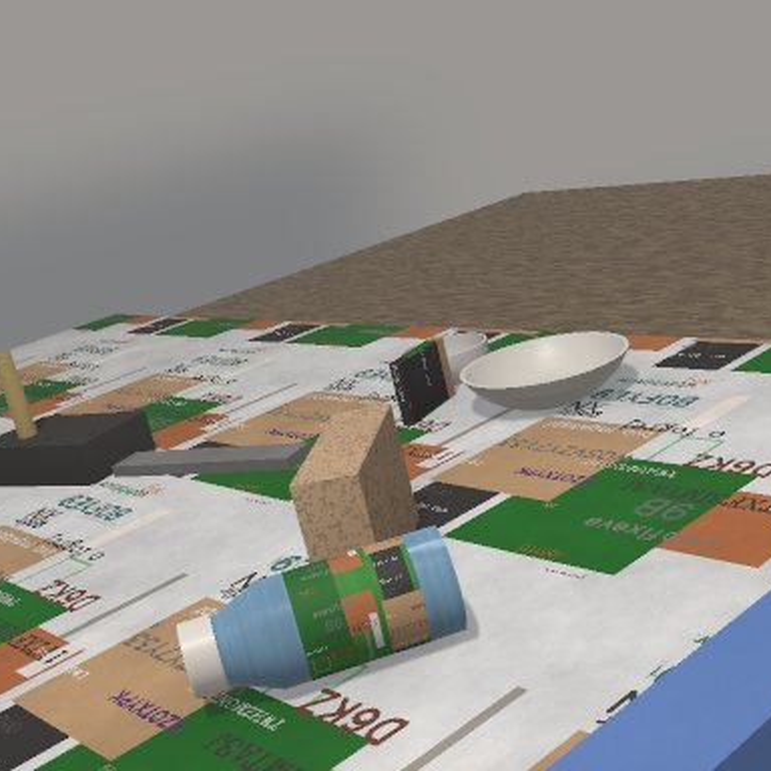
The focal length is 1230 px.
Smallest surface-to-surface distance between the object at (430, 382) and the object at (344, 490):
16.2 cm
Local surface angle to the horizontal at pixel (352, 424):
0°
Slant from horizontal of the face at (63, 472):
90°
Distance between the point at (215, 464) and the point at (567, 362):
23.7 cm
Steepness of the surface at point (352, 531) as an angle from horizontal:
90°
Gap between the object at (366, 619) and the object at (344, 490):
1.6 cm
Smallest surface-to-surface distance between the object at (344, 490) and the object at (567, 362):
12.9 cm
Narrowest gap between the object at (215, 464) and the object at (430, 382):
6.1 cm
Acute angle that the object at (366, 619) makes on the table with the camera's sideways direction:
11°
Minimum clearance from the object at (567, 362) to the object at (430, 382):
2.4 cm
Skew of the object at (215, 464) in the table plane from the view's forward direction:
57°
